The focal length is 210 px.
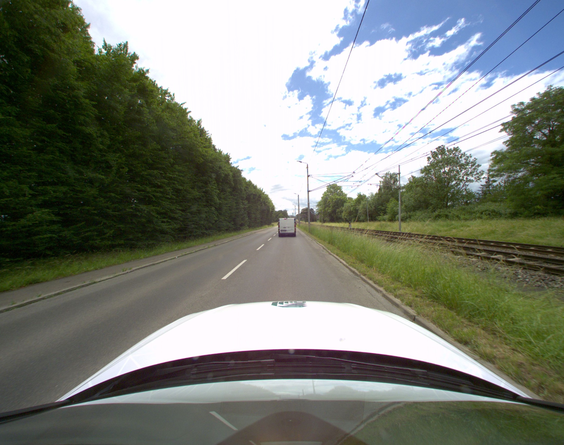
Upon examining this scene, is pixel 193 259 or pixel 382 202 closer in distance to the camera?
pixel 193 259

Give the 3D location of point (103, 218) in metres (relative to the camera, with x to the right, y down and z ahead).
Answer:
(-10.31, -0.18, 11.95)

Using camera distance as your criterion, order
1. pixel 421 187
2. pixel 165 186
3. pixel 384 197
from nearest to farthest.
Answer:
pixel 165 186, pixel 421 187, pixel 384 197

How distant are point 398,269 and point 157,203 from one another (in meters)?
15.3

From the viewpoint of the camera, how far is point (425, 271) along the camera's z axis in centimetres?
396

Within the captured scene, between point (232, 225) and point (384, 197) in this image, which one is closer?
point (232, 225)

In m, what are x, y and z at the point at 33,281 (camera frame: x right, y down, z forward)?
(-7.33, 1.73, 6.13)

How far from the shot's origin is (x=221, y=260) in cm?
884

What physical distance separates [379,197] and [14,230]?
61.8 meters

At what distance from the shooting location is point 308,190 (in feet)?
87.2

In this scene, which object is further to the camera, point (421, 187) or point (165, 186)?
point (421, 187)

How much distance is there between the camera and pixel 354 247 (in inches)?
319

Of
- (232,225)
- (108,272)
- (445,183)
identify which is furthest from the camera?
(445,183)

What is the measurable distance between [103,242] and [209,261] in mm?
6763

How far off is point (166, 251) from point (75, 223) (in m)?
4.24

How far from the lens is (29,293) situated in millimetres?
5169

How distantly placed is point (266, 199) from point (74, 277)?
2664 inches

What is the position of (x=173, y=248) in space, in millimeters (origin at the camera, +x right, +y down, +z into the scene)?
(-7221, 1717, 13614)

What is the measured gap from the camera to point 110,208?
11284 millimetres

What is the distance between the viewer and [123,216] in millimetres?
12932

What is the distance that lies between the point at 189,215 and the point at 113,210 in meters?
7.62

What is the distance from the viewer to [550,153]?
78.6 ft

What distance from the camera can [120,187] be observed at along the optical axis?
11.5 metres
